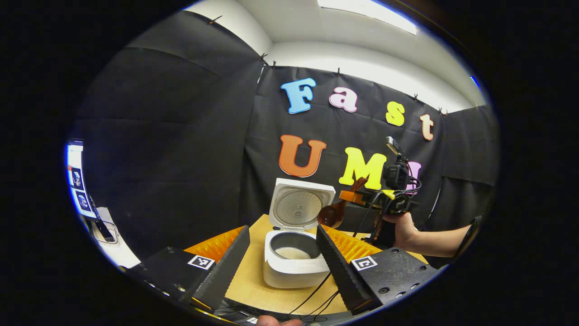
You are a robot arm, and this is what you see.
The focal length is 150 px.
How far is the white rice cooker near (289, 271) from where the picture was taken? Reply in plain English.
Answer: Maybe 24.6cm.
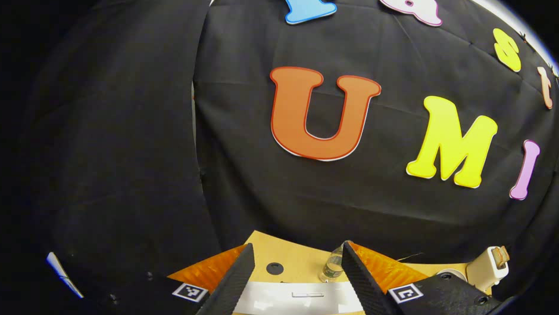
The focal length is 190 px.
How far is point (252, 49) from where the picture was taken? Reply in plain English.
Answer: Maybe 51.1cm.
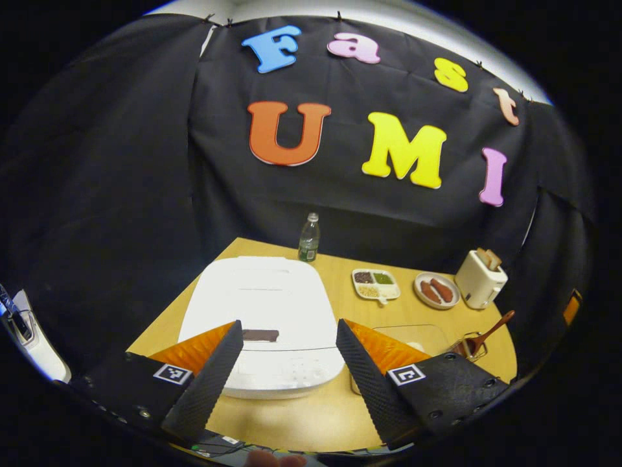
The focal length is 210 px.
How far is the plate near (436, 290) from where the picture was taken? Reply in plain English.
Answer: Maybe 59.4cm.
